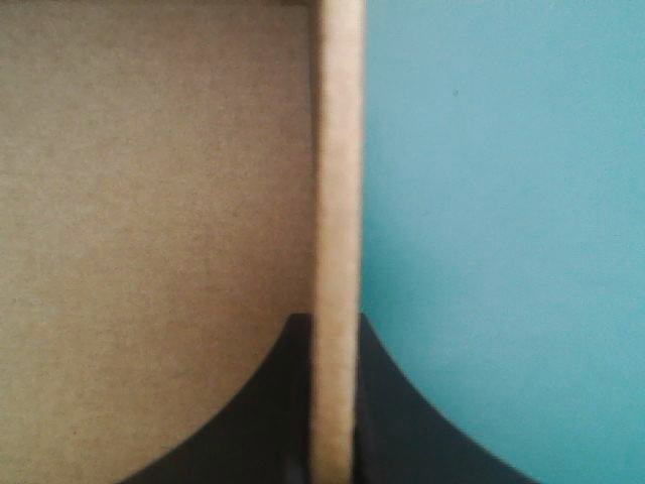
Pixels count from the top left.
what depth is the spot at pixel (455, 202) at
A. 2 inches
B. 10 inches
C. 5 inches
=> B
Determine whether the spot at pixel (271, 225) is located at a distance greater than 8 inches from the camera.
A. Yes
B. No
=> B
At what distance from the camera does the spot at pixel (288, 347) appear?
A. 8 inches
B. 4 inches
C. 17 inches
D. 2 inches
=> B
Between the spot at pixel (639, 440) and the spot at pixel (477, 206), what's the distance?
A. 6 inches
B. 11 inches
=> A
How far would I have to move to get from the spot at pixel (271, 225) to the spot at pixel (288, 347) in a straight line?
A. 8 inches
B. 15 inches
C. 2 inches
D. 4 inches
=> C
